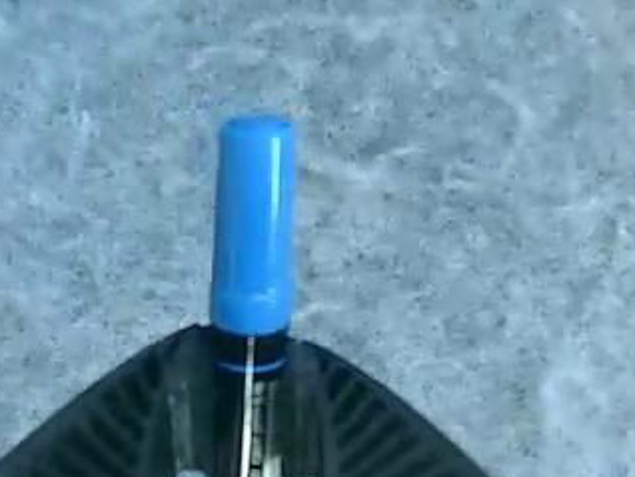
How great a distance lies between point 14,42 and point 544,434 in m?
0.136

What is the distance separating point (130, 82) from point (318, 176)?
4.1 centimetres

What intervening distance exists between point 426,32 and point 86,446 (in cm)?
10.7

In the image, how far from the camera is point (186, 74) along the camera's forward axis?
17.3 cm

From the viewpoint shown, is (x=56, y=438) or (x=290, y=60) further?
(x=290, y=60)

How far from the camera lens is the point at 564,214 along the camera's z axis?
186mm

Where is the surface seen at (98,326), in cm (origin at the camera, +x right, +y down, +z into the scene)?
(-4.5, 1.8, 18.5)

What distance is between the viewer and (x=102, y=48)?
171 mm

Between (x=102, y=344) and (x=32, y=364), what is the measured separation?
0.58 inches

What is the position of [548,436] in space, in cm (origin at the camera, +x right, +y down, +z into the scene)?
(5.0, 4.2, 19.8)

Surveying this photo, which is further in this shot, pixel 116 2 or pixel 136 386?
pixel 116 2

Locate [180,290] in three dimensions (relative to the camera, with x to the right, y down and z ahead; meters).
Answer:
(-0.028, 0.011, 0.184)

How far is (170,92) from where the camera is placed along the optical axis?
17.4cm

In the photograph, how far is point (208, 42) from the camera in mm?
172

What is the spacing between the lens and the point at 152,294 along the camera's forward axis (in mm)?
184

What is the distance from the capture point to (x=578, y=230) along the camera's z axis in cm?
18.7

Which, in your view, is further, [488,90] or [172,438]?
[488,90]

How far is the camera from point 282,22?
0.172 metres

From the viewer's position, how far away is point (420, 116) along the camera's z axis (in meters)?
0.178

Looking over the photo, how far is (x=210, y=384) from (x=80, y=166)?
7.2 cm

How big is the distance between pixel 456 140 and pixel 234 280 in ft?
0.253
